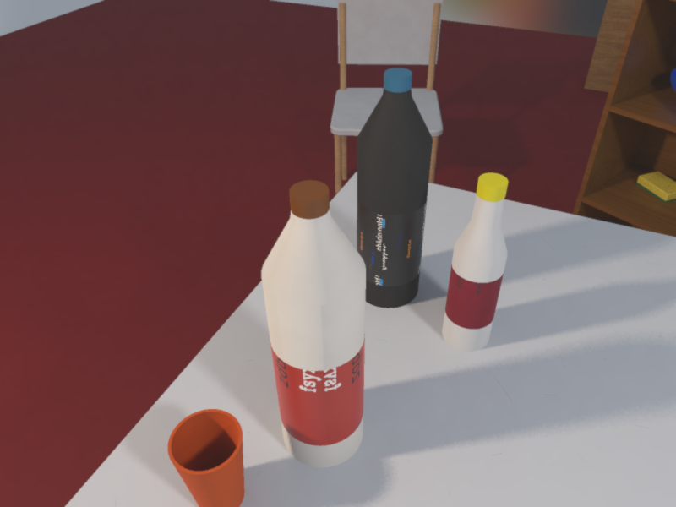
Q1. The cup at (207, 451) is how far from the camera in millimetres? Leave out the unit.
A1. 549

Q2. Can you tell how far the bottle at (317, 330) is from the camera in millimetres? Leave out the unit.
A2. 453

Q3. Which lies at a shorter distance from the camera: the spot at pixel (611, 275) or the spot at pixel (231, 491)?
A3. spot at pixel (231, 491)

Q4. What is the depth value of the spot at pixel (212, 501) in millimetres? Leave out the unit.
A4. 513

